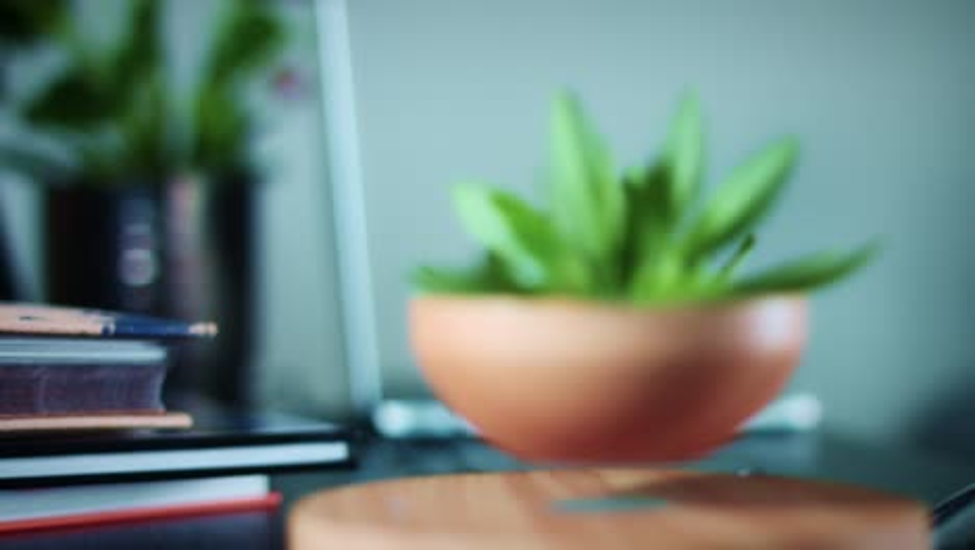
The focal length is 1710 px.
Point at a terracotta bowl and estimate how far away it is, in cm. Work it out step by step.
Position in the image: (607, 371)
Opposite edges: (423, 371), (790, 371)
Size in pixels = 790 - 423 = 367 px
Actual size: about 11.8 cm
Depth = focal length * actual size / size in pixels = 1710 * 11.8 / 367 = 55.0 cm
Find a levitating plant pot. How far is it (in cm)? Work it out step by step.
Position in the image: (619, 305)
Opposite edges: (419, 363), (873, 246)
Size in pixels = sqrt((873 - 419)^2 + (363 - 246)^2) = 469 px
Actual size: about 15.4 cm
Depth = focal length * actual size / size in pixels = 1710 * 15.4 / 469 = 56.1 cm
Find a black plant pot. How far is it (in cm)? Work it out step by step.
Position in the image: (163, 265)
Opposite edges: (53, 188), (251, 334)
Size in pixels = sqrt((251 - 53)^2 + (334 - 188)^2) = 246 px
Actual size: about 15.7 cm
Depth = focal length * actual size / size in pixels = 1710 * 15.7 / 246 = 109.1 cm
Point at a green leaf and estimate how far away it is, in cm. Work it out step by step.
Position in the image: (584, 184)
Opposite edges: (561, 94), (603, 261)
Size in pixels = sqrt((603 - 561)^2 + (261 - 94)^2) = 172 px
Actual size: about 5.9 cm
Depth = focal length * actual size / size in pixels = 1710 * 5.9 / 172 = 58.7 cm
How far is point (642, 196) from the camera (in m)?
0.574
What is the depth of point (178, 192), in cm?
108.9
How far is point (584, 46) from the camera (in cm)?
116.2
